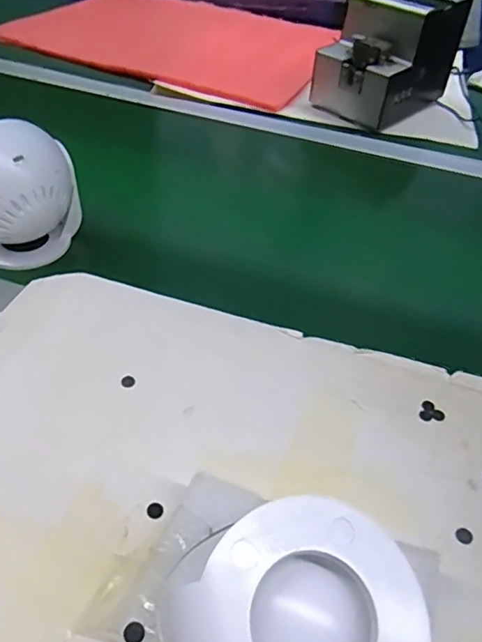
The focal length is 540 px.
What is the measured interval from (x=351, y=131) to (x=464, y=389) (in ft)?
1.596

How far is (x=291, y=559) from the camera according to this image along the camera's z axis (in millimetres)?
218

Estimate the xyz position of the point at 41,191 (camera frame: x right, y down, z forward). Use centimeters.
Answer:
(-16.9, -11.0, 45.2)

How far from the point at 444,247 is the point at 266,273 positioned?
1.414 feet

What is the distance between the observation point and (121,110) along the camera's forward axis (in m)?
1.278

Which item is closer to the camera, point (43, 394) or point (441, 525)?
point (441, 525)

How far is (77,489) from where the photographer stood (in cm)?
35.1

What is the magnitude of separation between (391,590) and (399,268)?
1120 mm

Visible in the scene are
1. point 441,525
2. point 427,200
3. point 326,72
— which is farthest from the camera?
point 427,200

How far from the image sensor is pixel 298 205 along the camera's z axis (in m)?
1.312

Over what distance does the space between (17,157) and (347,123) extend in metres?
0.508

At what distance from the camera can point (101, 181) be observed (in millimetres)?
1369

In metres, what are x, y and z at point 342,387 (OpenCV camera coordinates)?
(0.079, 0.052, 0.420)

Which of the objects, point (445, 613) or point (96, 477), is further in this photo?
point (96, 477)

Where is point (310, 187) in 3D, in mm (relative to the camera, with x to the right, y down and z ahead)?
(166, -318, 1288)

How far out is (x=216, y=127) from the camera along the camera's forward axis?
1286 mm

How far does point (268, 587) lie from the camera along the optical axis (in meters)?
0.212

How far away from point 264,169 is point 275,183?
0.045 meters

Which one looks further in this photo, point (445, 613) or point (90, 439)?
point (90, 439)

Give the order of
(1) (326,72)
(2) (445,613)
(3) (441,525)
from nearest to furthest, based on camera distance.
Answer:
(2) (445,613), (3) (441,525), (1) (326,72)

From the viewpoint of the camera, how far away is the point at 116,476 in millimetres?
359

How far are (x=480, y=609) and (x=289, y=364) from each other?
201 mm

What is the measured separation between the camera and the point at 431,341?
4.012 ft
